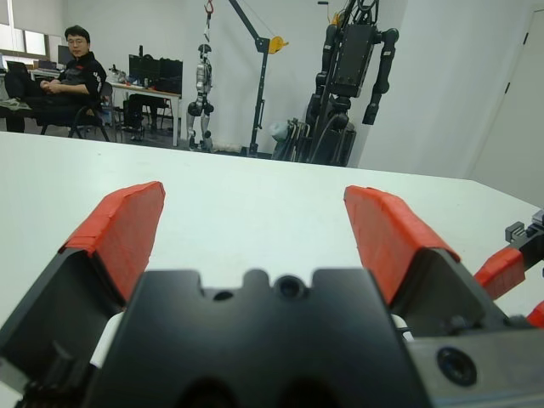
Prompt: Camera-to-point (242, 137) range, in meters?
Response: 3.16

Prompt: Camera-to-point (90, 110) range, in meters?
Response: 2.44

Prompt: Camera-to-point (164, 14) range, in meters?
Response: 3.29

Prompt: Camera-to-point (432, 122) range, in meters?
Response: 2.46

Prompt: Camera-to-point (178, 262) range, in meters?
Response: 0.28

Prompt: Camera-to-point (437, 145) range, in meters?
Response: 2.53

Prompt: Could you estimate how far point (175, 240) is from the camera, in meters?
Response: 0.32

